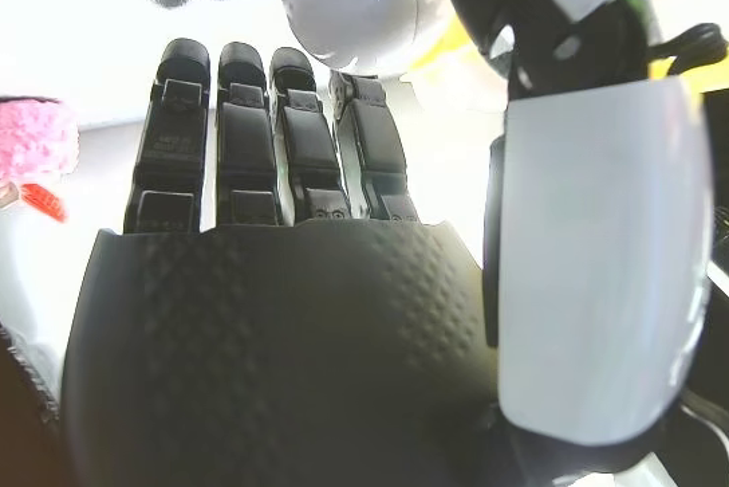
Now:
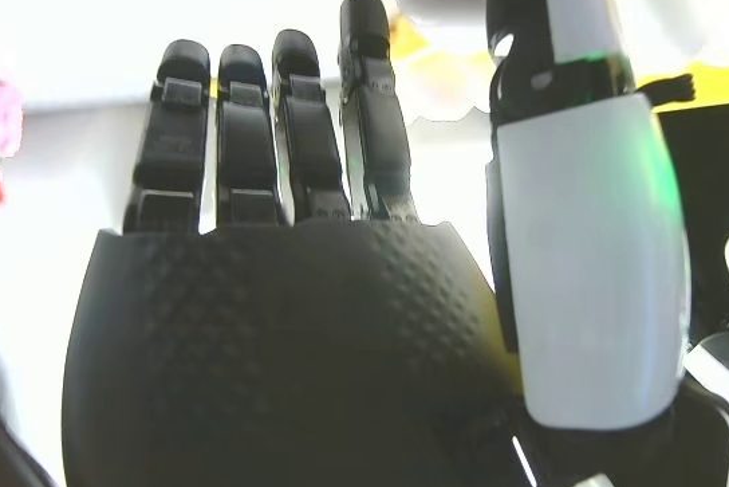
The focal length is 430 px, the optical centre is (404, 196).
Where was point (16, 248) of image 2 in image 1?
[76, 263]
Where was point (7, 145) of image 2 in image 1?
[66, 162]
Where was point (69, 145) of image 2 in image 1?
[120, 160]
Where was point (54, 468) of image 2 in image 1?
hidden
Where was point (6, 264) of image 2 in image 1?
[67, 279]
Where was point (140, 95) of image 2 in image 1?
hidden
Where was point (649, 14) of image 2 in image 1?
out of view
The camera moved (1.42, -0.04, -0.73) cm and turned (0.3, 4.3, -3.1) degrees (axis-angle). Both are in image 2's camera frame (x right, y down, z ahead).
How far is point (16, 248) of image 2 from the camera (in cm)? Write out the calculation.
Match in image 1: (76, 263)
Lens distortion: too large to triangulate
Depth ≈ 34.7 cm
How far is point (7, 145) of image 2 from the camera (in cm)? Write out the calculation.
Match in image 1: (66, 162)
Lens distortion: too large to triangulate
Depth ≈ 22.4 cm
